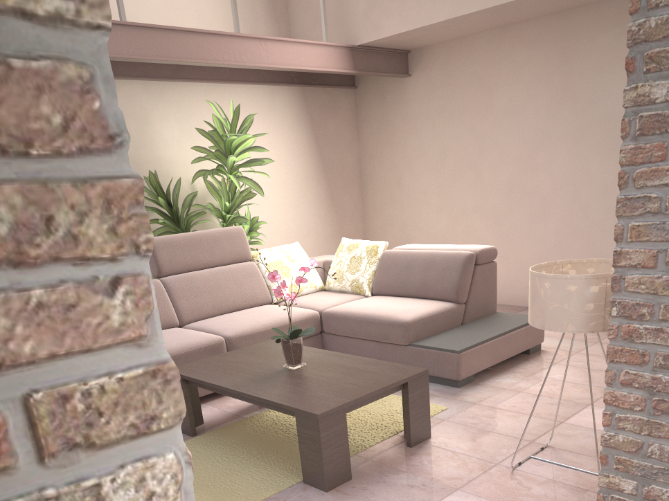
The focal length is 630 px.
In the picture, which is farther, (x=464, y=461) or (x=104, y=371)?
(x=464, y=461)

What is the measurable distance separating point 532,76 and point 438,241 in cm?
162

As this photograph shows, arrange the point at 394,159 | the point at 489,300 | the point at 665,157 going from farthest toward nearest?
the point at 394,159 > the point at 489,300 > the point at 665,157

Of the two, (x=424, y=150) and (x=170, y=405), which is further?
(x=424, y=150)

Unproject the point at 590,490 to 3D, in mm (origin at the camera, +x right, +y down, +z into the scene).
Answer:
(995, 907, 2265)

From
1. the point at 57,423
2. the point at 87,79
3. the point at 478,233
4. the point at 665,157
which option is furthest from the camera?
the point at 478,233

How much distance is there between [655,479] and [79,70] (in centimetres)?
214

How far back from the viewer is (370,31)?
18.9 feet

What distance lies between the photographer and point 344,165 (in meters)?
6.80

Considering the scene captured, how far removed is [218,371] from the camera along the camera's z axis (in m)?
3.17

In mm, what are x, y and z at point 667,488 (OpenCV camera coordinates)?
(1116, 774, 1948)

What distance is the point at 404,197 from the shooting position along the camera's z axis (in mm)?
6565

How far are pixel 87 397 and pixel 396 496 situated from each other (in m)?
2.11

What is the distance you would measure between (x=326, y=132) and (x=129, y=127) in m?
2.05

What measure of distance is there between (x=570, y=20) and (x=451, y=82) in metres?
1.12

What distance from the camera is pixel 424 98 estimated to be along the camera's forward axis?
6263 millimetres

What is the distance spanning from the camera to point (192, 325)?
4193mm

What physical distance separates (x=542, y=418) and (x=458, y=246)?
1.74 meters

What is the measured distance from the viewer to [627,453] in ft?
6.71

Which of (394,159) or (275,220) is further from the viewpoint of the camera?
(394,159)

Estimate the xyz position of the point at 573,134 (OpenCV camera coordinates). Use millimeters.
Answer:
(1869, -874, 5250)

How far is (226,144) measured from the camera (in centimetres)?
499

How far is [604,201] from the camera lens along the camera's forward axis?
5103 mm
